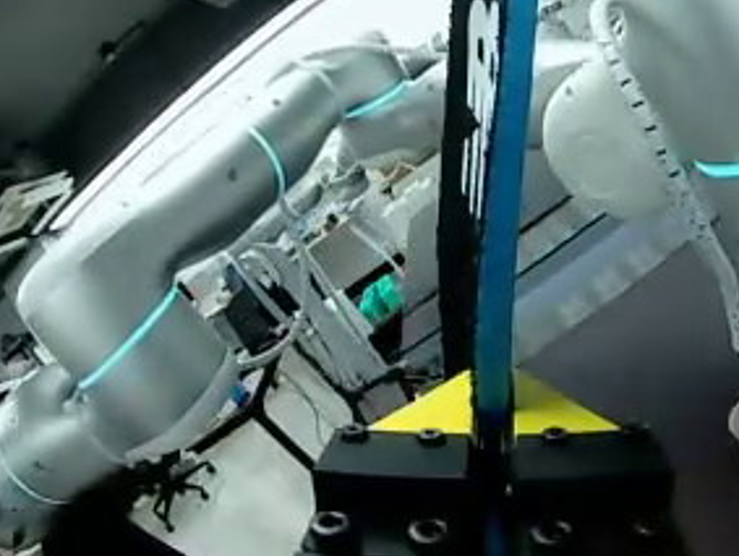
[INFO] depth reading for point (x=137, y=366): 0.35 metres.
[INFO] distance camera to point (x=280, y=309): 2.26 metres.
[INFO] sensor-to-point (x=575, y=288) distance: 1.01 metres.
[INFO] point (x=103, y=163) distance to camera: 5.07 metres.
